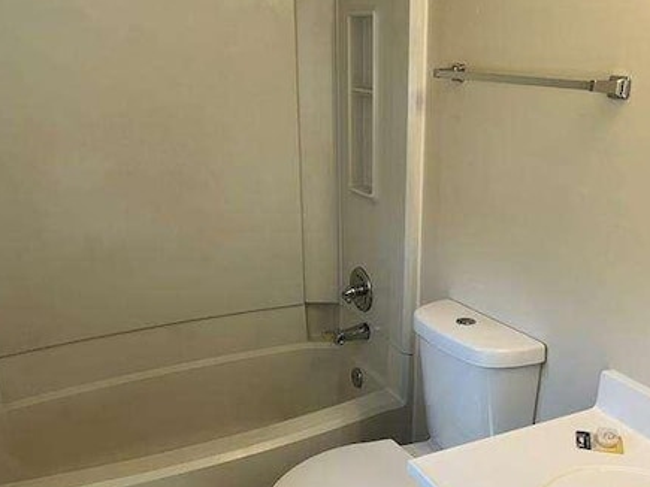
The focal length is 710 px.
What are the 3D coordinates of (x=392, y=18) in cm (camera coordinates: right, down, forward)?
(20, -67, 217)

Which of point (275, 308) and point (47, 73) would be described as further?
point (275, 308)

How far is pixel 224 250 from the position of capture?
278 centimetres

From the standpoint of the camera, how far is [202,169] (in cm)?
267

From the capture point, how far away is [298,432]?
87.9 inches

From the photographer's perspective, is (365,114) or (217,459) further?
(365,114)

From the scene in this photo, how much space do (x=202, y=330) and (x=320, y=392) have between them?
0.53m

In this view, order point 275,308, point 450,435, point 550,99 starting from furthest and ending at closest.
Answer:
point 275,308
point 450,435
point 550,99

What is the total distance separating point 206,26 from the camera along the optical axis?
256cm

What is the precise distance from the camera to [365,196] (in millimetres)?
2514

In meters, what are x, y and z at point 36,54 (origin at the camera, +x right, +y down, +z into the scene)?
(-0.92, -0.60, 2.38)

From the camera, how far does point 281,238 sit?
2844mm

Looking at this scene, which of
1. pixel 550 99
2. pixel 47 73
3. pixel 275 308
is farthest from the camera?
pixel 275 308

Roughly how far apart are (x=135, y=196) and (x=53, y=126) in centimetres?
35

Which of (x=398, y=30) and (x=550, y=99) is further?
(x=398, y=30)

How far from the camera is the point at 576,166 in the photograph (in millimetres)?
1551

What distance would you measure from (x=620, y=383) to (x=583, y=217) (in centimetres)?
37

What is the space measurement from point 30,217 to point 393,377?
1345 millimetres

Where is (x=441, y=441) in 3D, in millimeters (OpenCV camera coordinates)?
(326, 555, 1942)

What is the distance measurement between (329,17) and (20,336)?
5.21 feet

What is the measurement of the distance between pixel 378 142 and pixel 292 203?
60 cm

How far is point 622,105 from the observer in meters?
1.41

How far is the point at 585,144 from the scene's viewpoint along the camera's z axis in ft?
4.99
